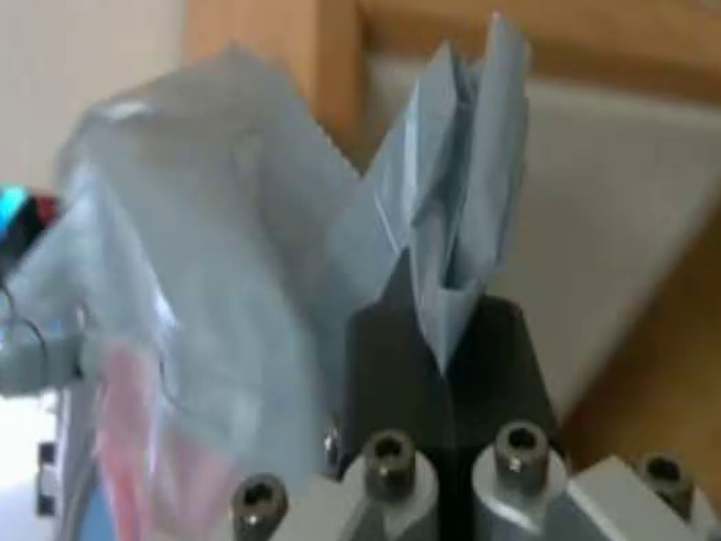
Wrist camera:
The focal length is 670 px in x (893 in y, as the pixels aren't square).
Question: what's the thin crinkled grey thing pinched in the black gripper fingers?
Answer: It's a grey plastic bag.

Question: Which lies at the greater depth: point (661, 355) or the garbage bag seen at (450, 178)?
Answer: point (661, 355)

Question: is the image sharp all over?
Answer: No, it's soft and blurry, especially on the left side and in the background.

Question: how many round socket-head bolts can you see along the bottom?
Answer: four bolts

